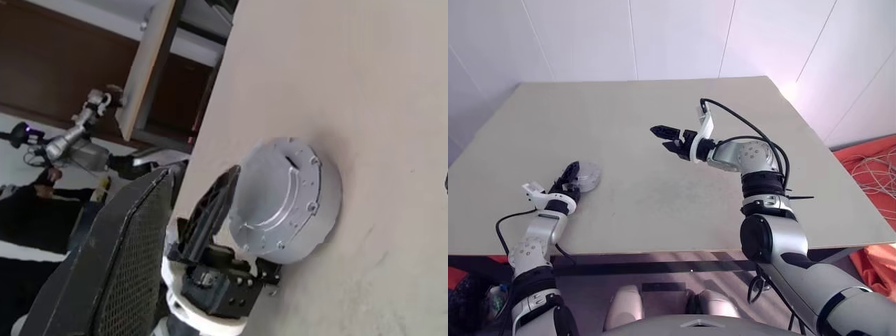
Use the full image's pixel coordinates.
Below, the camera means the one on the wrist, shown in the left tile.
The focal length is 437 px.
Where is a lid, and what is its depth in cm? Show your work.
Position in the image: (282, 198)
Edge pixels: (271, 260), (303, 141)
Span in the image = sqrt((303 - 271)**2 + (260 - 141)**2) = 123 px
Actual span ~ 8.6 cm
Distance from the camera = focal length * actual span / span in the image = 437 * 8.6 / 123 = 30.6 cm
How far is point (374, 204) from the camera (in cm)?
26.5
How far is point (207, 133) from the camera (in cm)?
63.5
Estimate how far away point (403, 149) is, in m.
0.256
